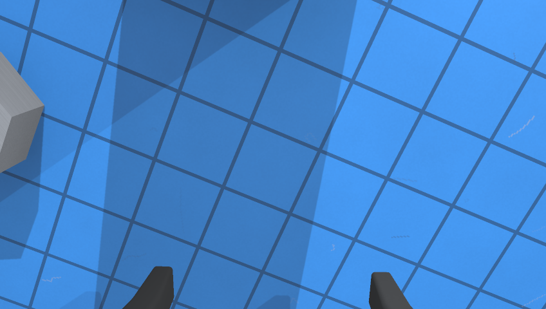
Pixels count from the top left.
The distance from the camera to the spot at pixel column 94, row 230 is 18 centimetres.
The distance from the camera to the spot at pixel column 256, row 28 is 15 centimetres.
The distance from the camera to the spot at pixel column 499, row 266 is 17 centimetres.
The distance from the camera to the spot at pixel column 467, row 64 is 15 centimetres.
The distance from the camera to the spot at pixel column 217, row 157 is 17 centimetres.
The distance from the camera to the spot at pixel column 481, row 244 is 17 centimetres.
